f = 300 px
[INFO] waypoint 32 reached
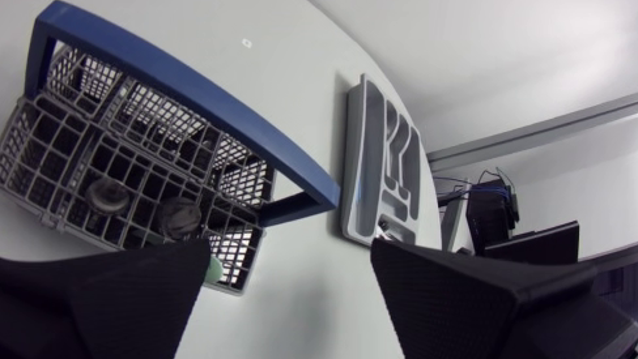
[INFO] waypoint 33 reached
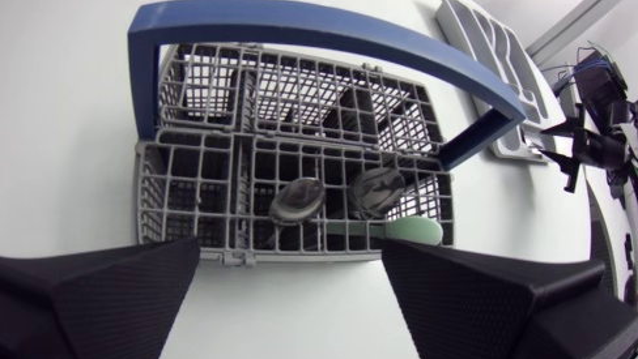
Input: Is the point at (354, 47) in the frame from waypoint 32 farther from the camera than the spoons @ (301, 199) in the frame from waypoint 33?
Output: Yes.
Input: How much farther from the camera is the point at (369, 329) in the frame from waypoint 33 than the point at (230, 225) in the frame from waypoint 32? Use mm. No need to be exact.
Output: 46 millimeters.
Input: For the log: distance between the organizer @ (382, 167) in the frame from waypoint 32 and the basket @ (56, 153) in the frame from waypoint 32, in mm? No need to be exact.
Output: 549 millimeters.
